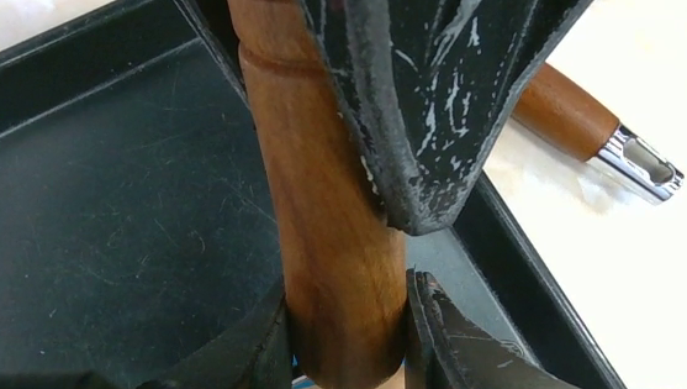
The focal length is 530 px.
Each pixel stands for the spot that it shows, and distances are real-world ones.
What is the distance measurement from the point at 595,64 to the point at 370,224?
0.202 m

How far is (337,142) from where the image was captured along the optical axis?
88 millimetres

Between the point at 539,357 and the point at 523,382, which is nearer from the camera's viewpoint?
the point at 523,382

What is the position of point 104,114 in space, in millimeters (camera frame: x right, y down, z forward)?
(-96, -32, 218)

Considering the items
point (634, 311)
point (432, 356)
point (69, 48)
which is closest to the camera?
point (432, 356)

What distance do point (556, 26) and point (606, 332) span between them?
7.28 inches

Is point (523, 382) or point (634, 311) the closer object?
point (523, 382)

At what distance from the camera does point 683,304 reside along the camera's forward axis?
229mm

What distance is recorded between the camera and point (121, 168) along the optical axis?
0.213 metres

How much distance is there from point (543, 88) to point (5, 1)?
0.737ft

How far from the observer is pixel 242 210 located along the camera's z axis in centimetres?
21.5

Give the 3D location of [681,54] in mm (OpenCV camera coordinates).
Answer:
(167, -69, 260)

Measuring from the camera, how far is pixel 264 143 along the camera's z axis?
3.71 inches

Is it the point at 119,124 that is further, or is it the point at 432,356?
the point at 119,124

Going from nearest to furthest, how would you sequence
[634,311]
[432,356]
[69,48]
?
[432,356], [69,48], [634,311]

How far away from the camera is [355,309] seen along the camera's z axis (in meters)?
0.109

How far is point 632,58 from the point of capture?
256 mm

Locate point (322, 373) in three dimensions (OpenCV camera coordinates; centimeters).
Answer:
(-0.5, 4.1, 12.1)

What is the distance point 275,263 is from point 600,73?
0.577 ft

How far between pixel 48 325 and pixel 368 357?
139 mm

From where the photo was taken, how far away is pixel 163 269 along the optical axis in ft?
0.675

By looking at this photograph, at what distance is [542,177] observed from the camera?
0.769ft
